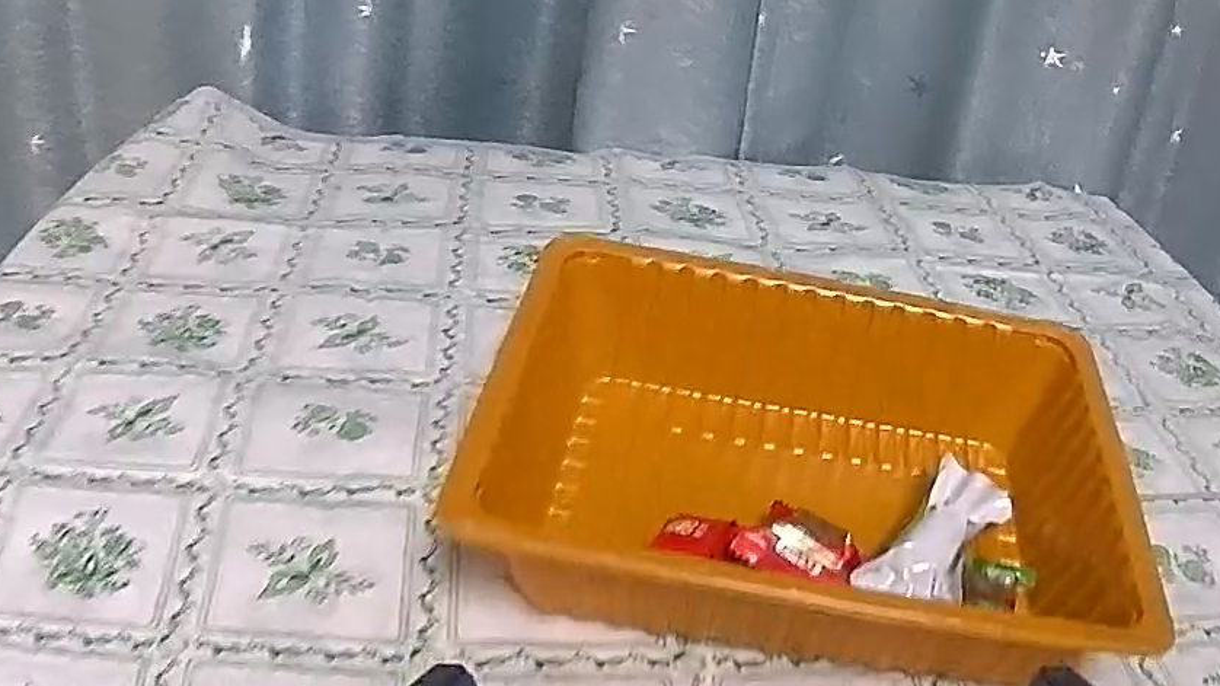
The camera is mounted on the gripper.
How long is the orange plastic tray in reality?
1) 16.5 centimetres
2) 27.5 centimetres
2)
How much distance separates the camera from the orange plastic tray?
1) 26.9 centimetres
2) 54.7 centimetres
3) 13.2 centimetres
2)
